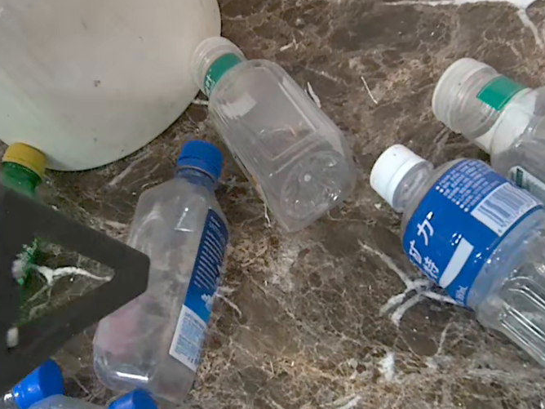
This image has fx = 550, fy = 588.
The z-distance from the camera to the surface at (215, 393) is 0.33 meters.
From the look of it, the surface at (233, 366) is 0.34 meters from the camera.
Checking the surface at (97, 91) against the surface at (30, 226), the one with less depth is the surface at (30, 226).
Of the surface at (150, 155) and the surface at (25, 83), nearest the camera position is the surface at (25, 83).
